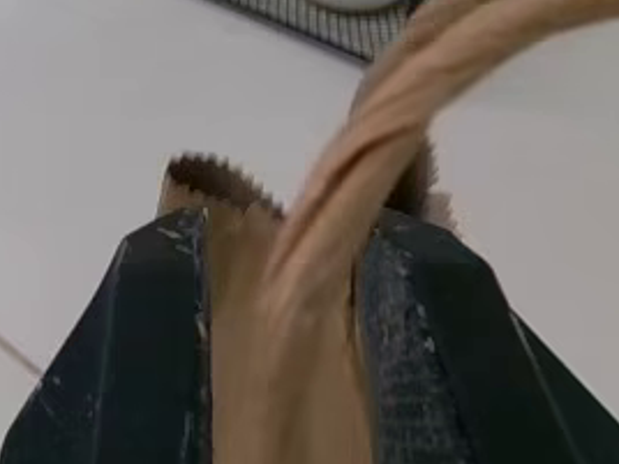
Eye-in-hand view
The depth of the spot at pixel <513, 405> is 3 inches.
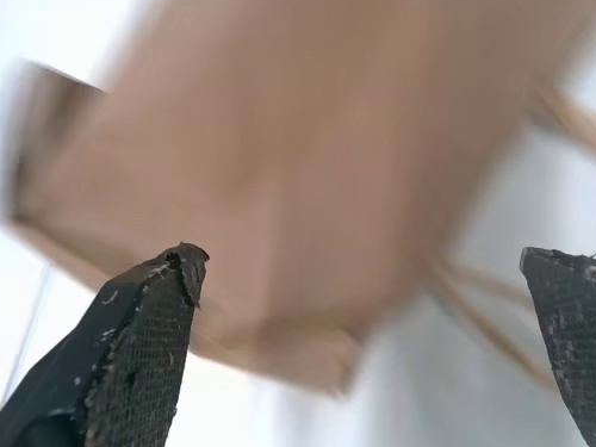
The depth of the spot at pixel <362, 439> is 7 inches.
